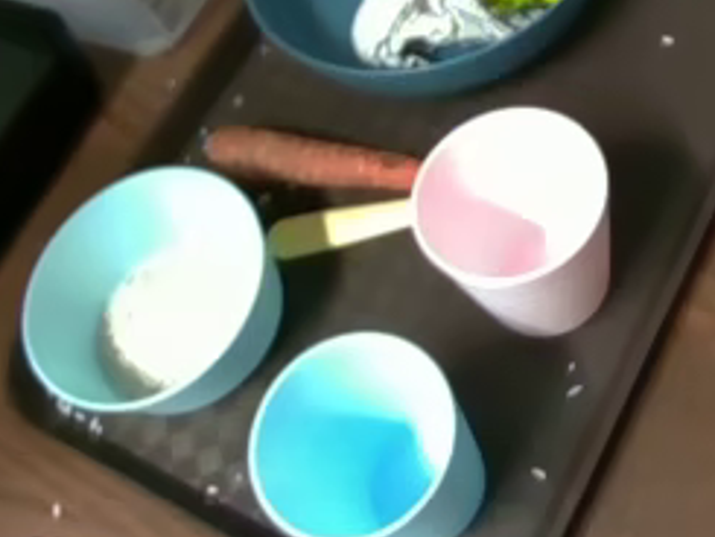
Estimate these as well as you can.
(1) Tell me by how much pixel (179, 91) is farther from the camera than pixel (217, 442).
Solution: 95 millimeters
(2) In three-dimensional space, how far apart are pixel (652, 24) and pixel (383, 424)?
Solution: 246 millimeters
(3) Find which of pixel (383, 424) and pixel (106, 91) lies farther from the camera.
Solution: pixel (106, 91)
